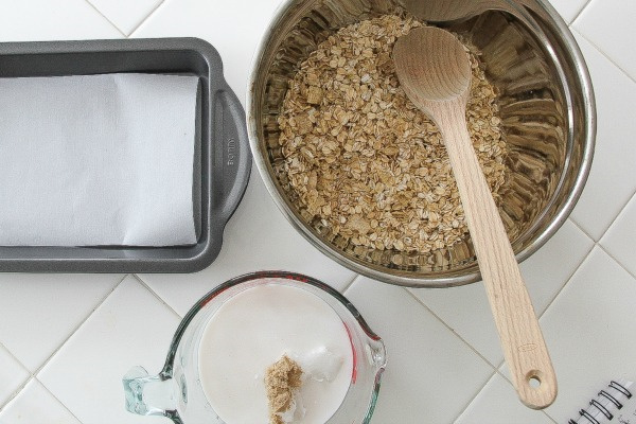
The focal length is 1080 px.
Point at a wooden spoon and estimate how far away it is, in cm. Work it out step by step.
Position in the image: (489, 236)
Edges: (419, 30), (543, 405)
Size in the image = √((543 − 419)² + (405 − 30)²) = 395 px
Physical size ≈ 24.5 cm
Depth = focal length × physical size / size in the image = 1080 × 24.5 / 395 = 67.0 cm
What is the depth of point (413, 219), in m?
0.730
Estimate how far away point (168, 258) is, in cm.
74.3
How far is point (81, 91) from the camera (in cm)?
76.9
